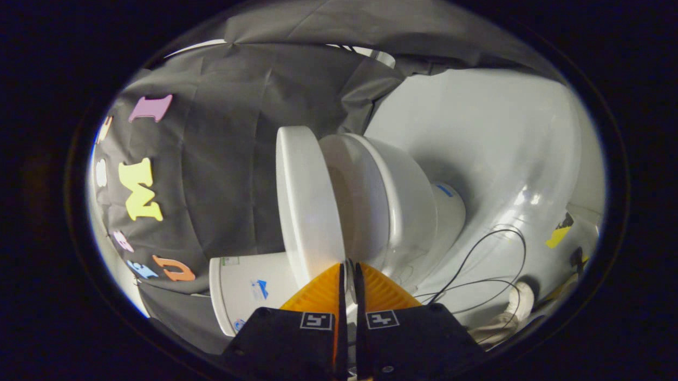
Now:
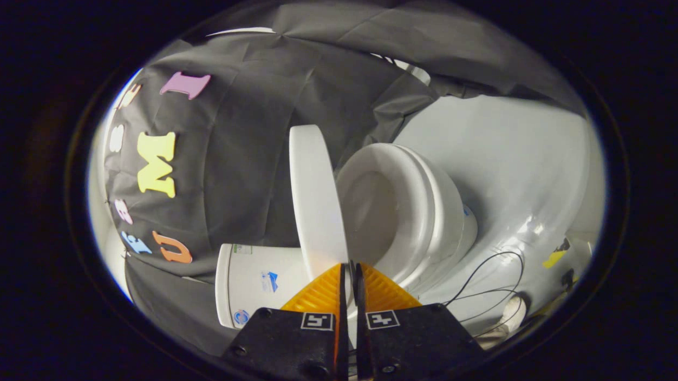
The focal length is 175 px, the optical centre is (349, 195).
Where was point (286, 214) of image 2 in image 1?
[272, 218]
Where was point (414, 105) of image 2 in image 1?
[381, 89]
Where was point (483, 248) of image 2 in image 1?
[475, 230]
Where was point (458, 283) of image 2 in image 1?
[454, 271]
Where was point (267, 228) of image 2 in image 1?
[257, 236]
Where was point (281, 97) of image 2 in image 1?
[244, 103]
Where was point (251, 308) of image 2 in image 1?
[247, 318]
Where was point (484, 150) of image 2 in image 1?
[461, 125]
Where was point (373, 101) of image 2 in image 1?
[338, 91]
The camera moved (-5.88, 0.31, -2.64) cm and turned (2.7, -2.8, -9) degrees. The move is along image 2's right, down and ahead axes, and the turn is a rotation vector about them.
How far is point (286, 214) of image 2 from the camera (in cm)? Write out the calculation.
Match in image 1: (272, 218)
Lens distortion: small
With the camera's turn undone = (272, 218) rotated by (-2.7, 2.8, 9) degrees = (278, 214)
Disparity in x = 278 − 286 = -8 px, too small to triangulate
Depth ≈ 109.8 cm
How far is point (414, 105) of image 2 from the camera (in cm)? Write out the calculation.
Match in image 1: (381, 89)
Lens distortion: too large to triangulate
Depth ≈ 78.0 cm
